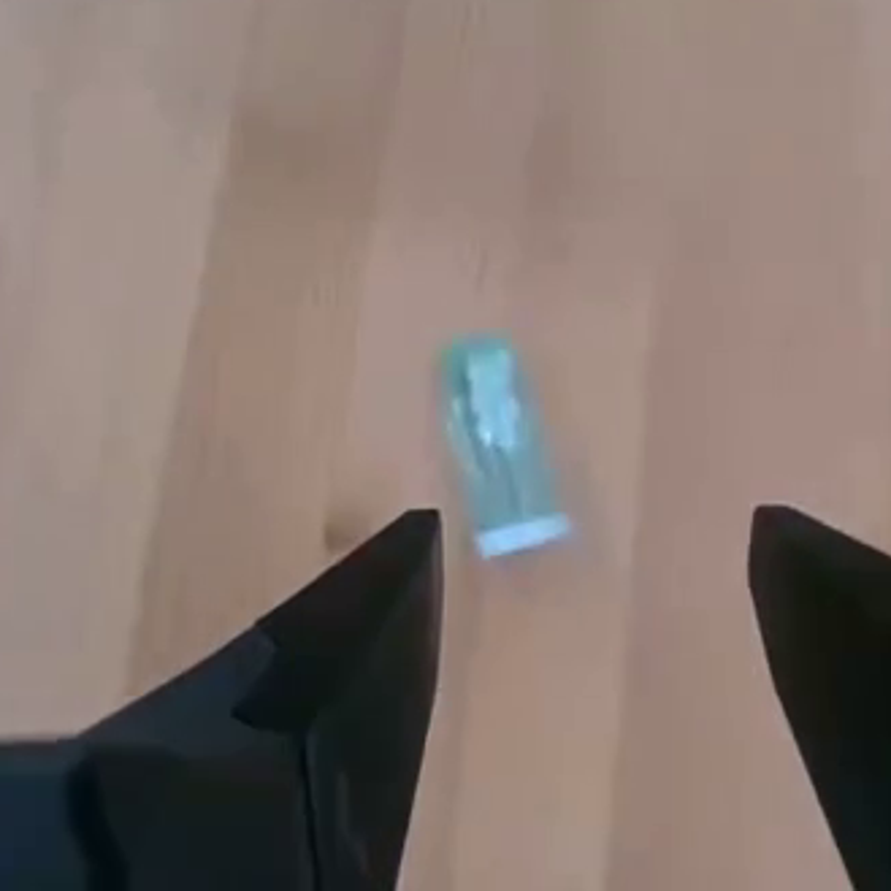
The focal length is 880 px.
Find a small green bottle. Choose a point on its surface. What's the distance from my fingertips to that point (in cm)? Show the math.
Where the fingertips would meet: pixel (622, 550), depth ~ 10.9 cm
Small green bottle: pixel (494, 429), depth ~ 27.7 cm
Ahead = object depth - fingertip depth = 27.7 - 10.9 = 16.8 cm
Right of the fingertips ~ -2.4 cm
Down from the fingertips ~ -0.9 cm
Straight-line distance = sqrt(ahead**2 + right**2 + down**2) = sqrt(16.8**2 + (-2.4)**2 + (-0.9)**2) = 17.0 cm
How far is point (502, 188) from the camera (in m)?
0.29
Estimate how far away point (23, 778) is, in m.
0.03
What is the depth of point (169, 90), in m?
0.27
